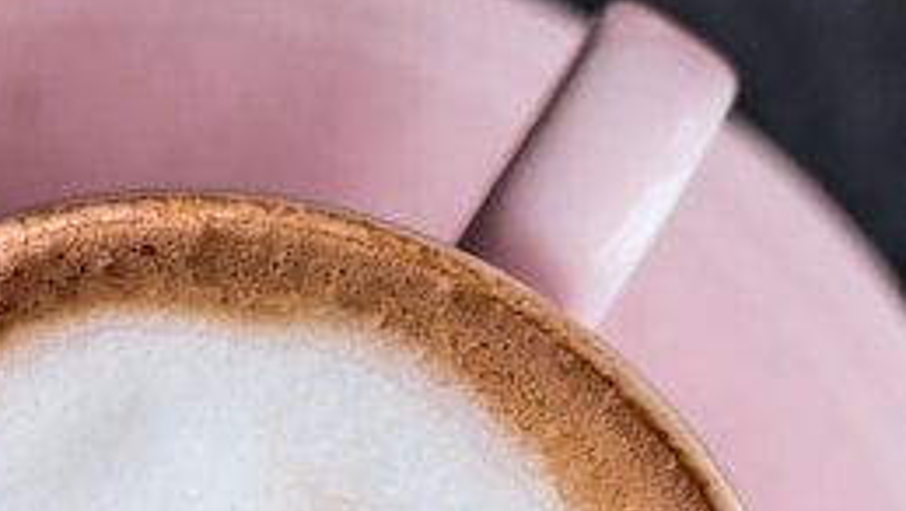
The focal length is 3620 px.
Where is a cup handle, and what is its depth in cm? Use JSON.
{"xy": [603, 159], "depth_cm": 25.7}
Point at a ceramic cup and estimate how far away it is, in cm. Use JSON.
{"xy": [561, 267], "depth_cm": 25.9}
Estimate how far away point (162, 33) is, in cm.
29.1
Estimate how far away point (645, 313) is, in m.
0.29
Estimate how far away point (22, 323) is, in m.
0.26
